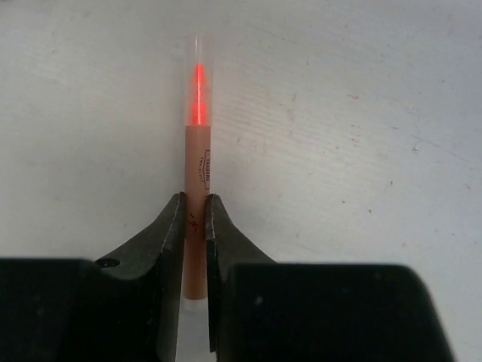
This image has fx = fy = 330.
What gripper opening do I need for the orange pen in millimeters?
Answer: 10mm
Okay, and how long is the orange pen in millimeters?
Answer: 125mm
